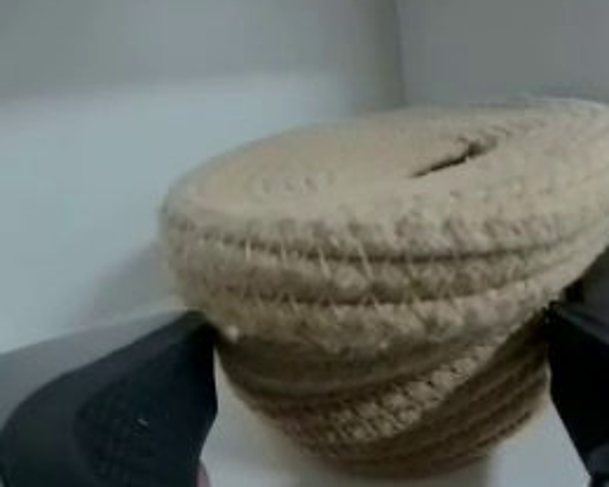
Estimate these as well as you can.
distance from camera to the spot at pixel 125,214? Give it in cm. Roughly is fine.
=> 23 centimeters
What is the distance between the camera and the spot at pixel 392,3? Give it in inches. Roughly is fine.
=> 11 inches
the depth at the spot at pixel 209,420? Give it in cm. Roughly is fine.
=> 11 centimeters
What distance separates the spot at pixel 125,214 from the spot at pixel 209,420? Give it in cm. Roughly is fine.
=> 16 centimeters
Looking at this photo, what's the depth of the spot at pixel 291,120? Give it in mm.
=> 278 millimeters
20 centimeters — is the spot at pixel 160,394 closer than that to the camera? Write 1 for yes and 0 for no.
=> 1
